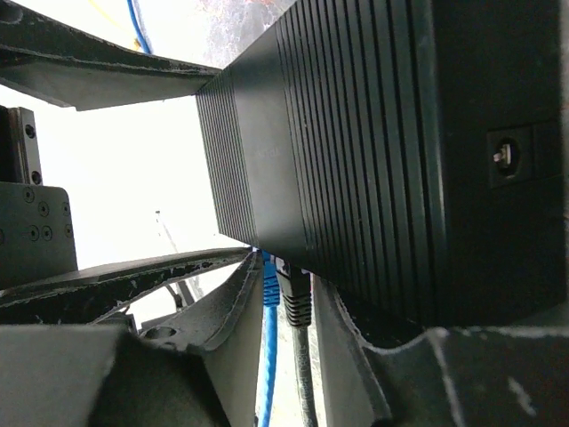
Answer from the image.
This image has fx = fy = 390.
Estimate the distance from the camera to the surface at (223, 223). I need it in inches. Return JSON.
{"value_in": 6.7}
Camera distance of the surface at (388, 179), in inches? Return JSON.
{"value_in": 2.6}
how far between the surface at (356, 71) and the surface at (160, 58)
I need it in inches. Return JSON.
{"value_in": 4.2}
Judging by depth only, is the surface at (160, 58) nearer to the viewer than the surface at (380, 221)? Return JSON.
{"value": false}
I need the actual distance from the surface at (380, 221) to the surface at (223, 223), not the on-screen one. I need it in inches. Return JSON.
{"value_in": 4.3}
